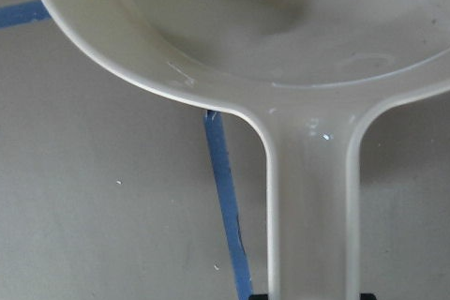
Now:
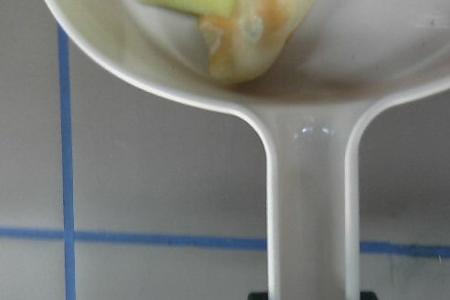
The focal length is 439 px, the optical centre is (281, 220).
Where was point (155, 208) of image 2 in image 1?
out of view
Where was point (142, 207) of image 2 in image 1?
out of view
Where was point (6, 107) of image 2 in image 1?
out of view
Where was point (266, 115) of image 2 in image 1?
moved
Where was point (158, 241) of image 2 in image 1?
out of view
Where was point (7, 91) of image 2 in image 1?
out of view
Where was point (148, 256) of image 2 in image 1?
out of view
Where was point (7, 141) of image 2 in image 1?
out of view
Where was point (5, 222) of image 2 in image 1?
out of view
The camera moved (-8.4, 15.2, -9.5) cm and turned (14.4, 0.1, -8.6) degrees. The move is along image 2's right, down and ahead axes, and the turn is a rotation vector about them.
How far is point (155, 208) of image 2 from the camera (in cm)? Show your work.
Same point in image 1: out of view, so can't triangulate
Depth ≈ 37.3 cm
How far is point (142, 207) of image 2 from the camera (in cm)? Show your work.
Same point in image 1: out of view, so can't triangulate
Depth ≈ 37.5 cm
